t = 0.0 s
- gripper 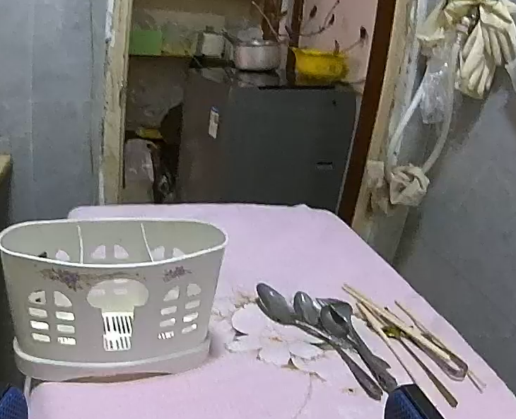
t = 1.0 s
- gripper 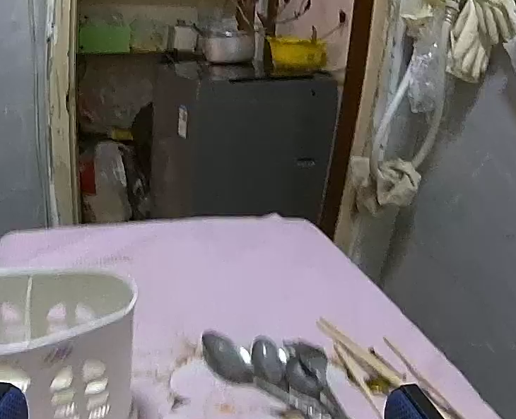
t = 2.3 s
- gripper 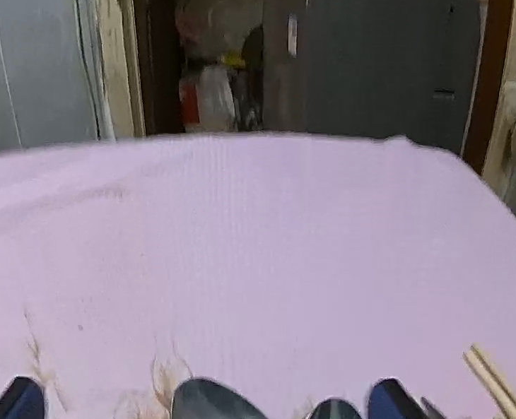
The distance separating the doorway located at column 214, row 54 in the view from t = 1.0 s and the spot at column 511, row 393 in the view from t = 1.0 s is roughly 54.8 inches.
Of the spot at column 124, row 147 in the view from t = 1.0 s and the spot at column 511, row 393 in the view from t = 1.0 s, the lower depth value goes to the spot at column 511, row 393 in the view from t = 1.0 s.
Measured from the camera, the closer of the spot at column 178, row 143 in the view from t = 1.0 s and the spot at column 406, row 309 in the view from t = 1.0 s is the spot at column 406, row 309 in the view from t = 1.0 s.
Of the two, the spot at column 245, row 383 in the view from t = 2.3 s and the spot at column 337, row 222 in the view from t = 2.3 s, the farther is the spot at column 337, row 222 in the view from t = 2.3 s.
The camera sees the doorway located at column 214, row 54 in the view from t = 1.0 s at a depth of 59.7 inches.
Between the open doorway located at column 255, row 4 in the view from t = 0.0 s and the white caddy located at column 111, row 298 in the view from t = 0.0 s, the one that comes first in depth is the white caddy.
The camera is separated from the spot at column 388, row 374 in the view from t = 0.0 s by 16.1 inches.
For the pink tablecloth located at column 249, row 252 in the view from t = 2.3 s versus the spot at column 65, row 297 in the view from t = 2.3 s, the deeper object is the pink tablecloth located at column 249, row 252 in the view from t = 2.3 s.
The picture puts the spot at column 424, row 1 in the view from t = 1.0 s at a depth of 33.0 inches.
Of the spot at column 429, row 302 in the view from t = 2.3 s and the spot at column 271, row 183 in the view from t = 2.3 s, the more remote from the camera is the spot at column 271, row 183 in the view from t = 2.3 s.
